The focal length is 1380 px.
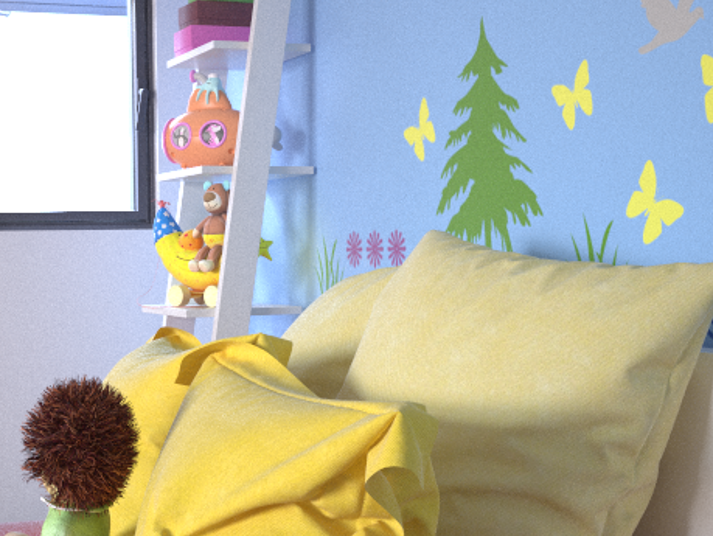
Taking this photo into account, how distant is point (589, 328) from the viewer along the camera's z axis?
1.68 metres

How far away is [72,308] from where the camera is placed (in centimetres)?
349

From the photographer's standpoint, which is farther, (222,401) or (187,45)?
(187,45)

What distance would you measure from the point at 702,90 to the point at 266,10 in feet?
4.26

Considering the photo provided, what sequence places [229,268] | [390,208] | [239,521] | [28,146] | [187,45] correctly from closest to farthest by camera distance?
1. [239,521]
2. [390,208]
3. [229,268]
4. [187,45]
5. [28,146]

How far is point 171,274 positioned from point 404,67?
79 cm

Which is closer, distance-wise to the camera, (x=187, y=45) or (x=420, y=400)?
(x=420, y=400)

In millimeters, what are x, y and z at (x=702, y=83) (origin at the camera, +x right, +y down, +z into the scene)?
(454, -244, 1860)

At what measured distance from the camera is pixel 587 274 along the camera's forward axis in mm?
1744

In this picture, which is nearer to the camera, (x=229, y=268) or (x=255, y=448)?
(x=255, y=448)

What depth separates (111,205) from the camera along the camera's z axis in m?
3.60

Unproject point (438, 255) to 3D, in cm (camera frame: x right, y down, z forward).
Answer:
(12, -2, 197)

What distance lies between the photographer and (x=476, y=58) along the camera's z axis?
2.39 metres

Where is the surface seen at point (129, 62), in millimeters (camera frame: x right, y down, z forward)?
(-604, -547, 3616)

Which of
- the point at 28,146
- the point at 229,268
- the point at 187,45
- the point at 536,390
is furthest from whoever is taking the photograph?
the point at 28,146

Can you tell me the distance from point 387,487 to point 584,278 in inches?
16.5

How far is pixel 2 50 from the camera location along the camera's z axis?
3.47 meters

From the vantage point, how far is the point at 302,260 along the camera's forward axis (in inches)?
122

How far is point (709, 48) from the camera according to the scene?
6.06 feet

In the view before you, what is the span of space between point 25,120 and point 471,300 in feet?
6.58

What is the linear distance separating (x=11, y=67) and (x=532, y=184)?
5.74 ft

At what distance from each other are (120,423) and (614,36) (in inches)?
35.6

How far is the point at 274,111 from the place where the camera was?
9.67ft
